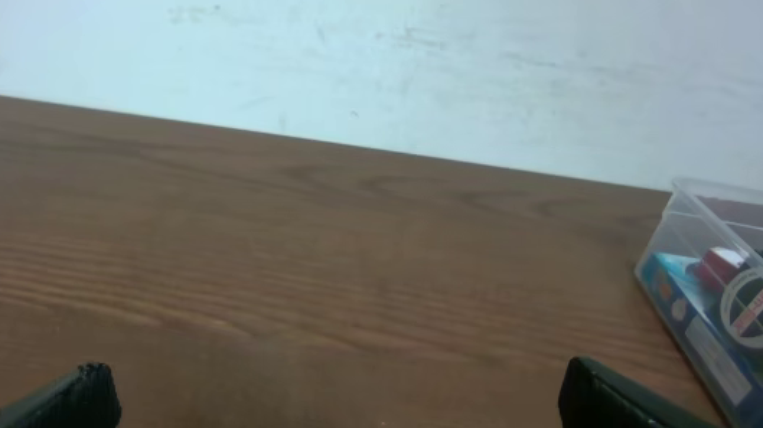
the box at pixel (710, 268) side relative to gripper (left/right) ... Right.
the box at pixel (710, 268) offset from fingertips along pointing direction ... 0.234 meters.
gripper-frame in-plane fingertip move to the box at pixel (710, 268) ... Right 0.294 meters / down 0.120 meters.
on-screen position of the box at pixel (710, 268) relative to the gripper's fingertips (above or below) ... Above.
